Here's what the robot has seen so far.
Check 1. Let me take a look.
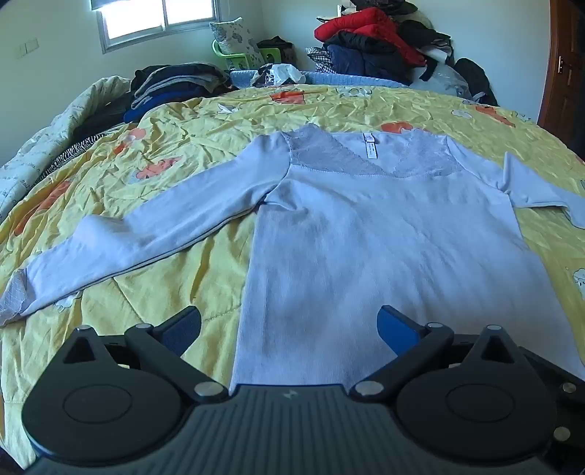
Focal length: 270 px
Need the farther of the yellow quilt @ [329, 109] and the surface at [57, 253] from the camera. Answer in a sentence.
That's the yellow quilt @ [329, 109].
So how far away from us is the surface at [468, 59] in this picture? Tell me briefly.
Somewhere near 131 centimeters.
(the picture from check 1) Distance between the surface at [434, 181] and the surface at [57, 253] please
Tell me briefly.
Straight line: 47 centimeters.
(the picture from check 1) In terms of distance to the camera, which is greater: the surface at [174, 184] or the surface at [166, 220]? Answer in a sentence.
I'd go with the surface at [174, 184].
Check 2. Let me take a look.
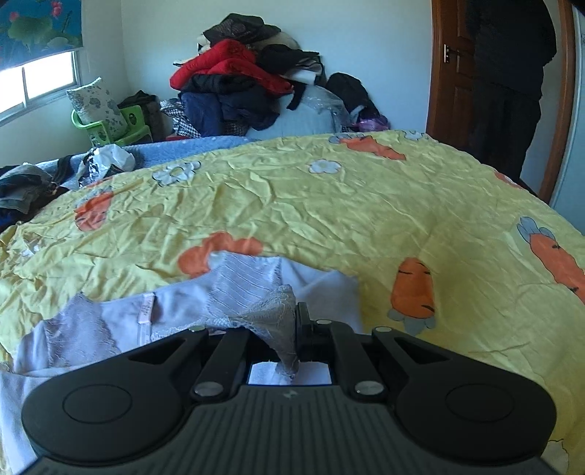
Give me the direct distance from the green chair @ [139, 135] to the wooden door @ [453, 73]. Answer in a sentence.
The distance is about 234 centimeters.
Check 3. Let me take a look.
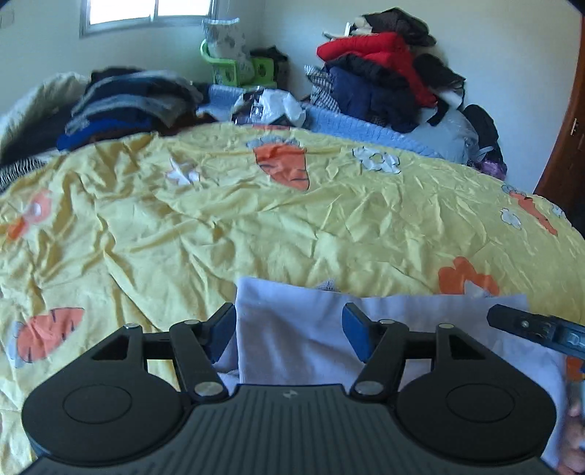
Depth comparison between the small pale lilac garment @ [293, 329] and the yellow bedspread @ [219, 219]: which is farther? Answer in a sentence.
It's the yellow bedspread.
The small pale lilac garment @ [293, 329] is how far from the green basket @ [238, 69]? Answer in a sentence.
That's roughly 190 centimeters.
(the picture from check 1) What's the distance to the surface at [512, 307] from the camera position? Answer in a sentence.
I'd say 16 centimeters.
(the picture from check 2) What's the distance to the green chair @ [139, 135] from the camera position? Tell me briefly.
Close to 171 centimeters.
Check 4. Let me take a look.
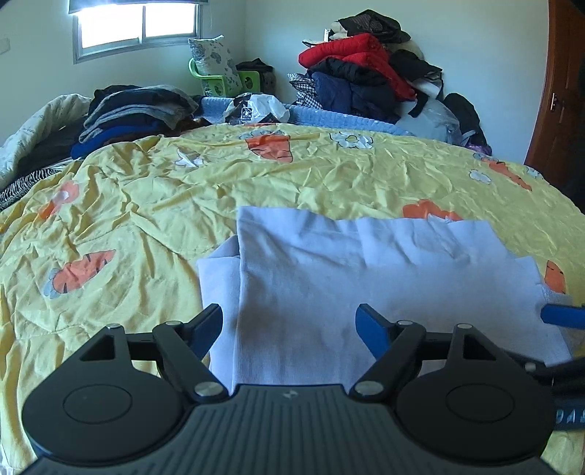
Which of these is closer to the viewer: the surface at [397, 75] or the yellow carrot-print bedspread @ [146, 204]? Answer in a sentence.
The yellow carrot-print bedspread @ [146, 204] is nearer the lens.
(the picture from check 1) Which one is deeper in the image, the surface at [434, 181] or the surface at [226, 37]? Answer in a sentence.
The surface at [226, 37] is farther.
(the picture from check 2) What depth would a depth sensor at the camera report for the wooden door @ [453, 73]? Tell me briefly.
Somewhere near 139 centimeters.
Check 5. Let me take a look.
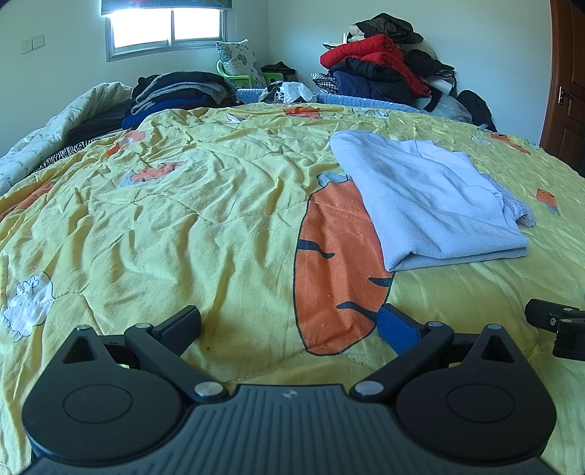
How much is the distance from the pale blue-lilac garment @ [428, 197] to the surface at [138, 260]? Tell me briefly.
~24 centimeters
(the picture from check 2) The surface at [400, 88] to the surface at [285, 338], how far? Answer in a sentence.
My estimate is 199 centimeters.
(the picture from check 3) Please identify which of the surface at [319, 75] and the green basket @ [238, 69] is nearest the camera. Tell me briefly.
The surface at [319, 75], by the look of it.
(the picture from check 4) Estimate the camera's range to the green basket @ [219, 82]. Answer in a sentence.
I'd say 164 centimeters.
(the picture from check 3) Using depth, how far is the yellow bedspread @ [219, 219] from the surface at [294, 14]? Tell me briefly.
Looks like 242 centimeters.
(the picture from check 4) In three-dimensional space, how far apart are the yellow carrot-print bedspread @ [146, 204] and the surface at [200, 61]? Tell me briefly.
Around 182 centimeters, point to point.
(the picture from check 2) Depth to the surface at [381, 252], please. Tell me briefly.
Estimated at 29 centimeters.
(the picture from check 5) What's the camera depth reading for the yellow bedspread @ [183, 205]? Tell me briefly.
24 centimeters or so.
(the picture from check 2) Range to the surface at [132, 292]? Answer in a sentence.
The surface at [132, 292] sits about 25 centimeters away.
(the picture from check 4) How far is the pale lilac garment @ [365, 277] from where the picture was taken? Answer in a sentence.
It's roughly 23 centimeters from the lens.
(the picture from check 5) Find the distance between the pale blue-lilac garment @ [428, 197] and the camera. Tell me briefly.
Approximately 22 centimeters.
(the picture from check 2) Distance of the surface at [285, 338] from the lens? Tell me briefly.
Approximately 10 centimeters.
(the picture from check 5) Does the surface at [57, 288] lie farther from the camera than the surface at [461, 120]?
No.
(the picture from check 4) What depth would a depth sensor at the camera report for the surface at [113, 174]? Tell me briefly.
Depth: 36 centimeters.
